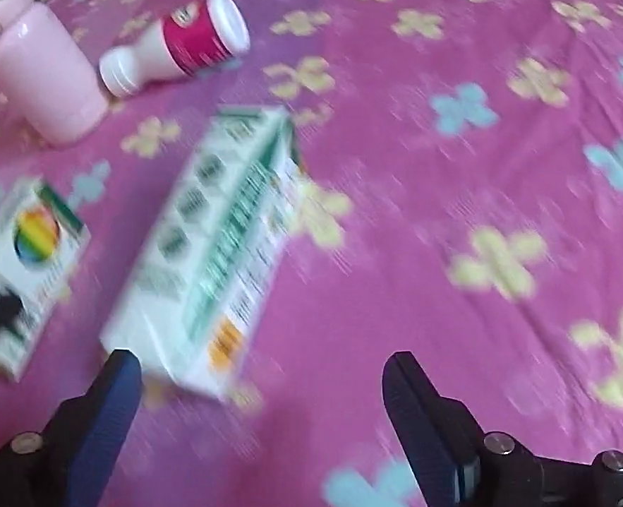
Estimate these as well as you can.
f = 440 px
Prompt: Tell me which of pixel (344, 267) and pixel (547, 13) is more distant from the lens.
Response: Pixel (547, 13)

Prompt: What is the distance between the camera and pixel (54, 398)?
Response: 7.5 inches

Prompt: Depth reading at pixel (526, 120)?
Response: 8.1 inches

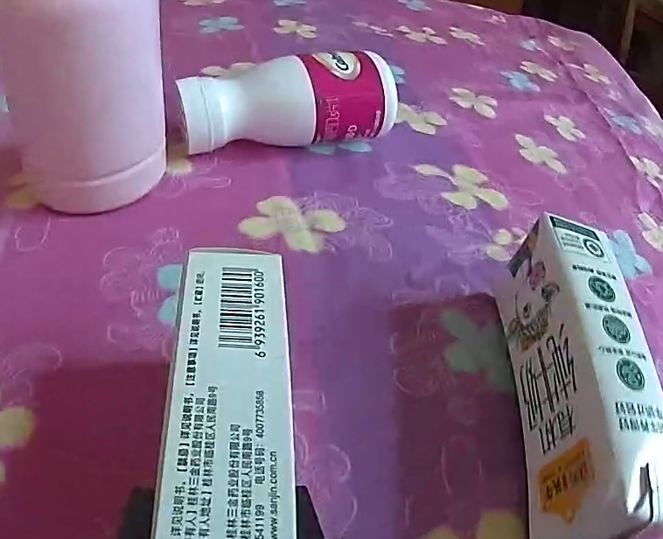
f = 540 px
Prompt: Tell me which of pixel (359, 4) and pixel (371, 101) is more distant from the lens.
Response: Pixel (359, 4)

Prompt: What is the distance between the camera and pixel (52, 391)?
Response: 6.2 inches

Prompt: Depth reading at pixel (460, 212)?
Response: 10.7 inches

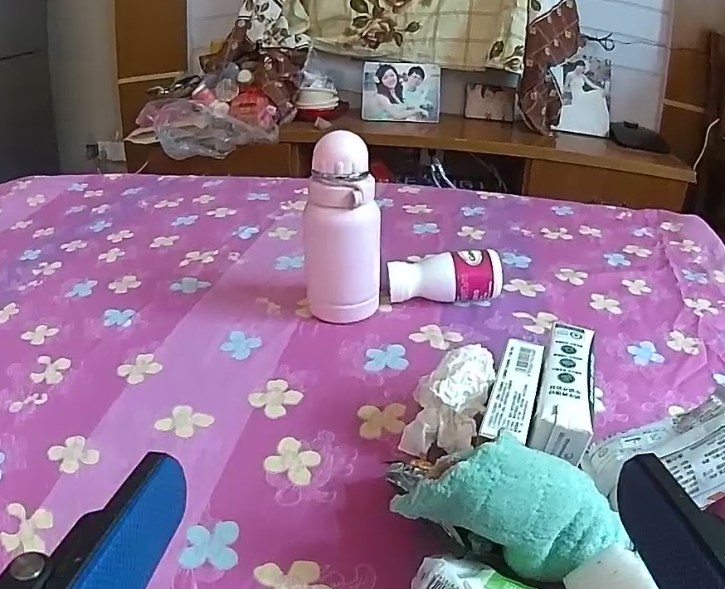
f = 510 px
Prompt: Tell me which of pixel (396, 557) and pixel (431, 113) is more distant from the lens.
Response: Pixel (431, 113)

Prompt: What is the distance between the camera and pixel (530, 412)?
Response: 11.3 inches

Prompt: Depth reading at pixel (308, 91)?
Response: 60.7 inches

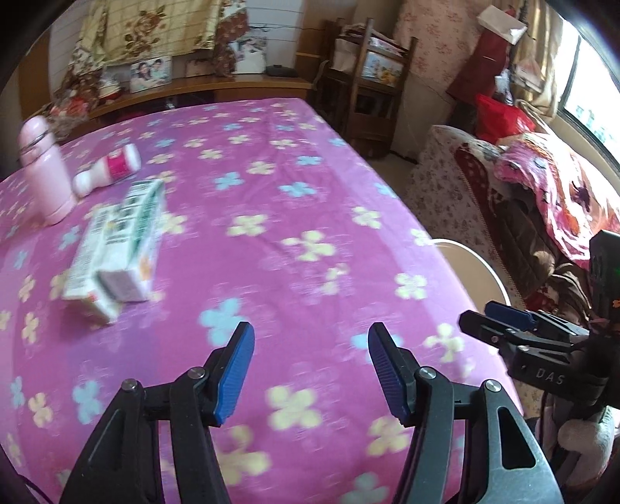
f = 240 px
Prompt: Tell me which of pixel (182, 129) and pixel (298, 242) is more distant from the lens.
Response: Pixel (182, 129)

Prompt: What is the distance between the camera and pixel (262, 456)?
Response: 4.9 inches

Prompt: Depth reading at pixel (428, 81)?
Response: 41.4 inches

